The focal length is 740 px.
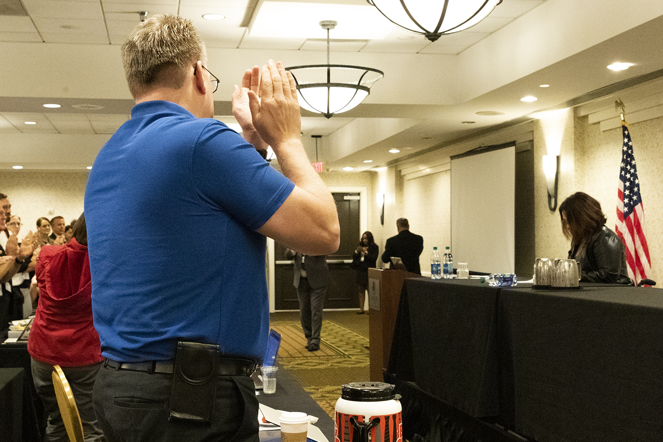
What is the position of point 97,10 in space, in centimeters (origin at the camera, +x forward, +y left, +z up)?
(604, 190, 171)

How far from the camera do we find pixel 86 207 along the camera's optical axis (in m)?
1.22

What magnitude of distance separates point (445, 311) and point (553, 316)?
119 centimetres

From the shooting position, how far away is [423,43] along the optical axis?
698 centimetres

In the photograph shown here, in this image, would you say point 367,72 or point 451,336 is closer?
point 451,336

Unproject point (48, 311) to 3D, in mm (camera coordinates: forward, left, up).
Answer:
(3420, 1296, -413)

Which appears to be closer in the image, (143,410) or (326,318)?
(143,410)

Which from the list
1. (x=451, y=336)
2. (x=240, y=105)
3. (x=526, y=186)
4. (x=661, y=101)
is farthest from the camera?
(x=526, y=186)

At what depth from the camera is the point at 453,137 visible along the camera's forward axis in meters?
10.2

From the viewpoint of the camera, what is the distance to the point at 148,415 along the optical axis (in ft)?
3.54

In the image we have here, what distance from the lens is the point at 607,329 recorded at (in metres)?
2.75

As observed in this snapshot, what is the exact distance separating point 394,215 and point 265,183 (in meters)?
12.8

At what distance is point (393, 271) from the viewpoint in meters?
5.79

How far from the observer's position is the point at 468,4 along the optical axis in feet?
13.0

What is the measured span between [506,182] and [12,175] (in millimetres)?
9635

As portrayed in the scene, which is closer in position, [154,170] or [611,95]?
[154,170]

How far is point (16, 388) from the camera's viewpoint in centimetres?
320

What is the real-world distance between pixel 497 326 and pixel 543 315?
1.53 ft

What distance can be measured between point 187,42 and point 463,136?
903cm

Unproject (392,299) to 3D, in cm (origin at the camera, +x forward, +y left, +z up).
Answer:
(575, -47, -60)

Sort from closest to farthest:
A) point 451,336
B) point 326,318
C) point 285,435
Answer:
point 285,435, point 451,336, point 326,318

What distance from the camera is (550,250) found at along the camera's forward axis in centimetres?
788

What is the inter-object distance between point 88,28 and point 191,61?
229 inches
